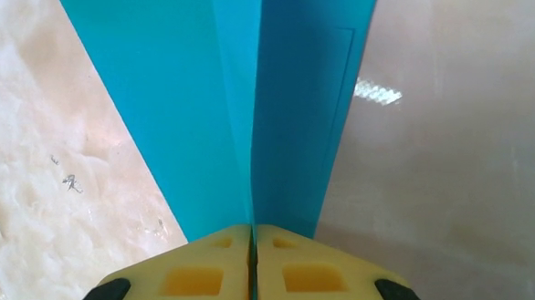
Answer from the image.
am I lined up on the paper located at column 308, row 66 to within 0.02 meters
nope
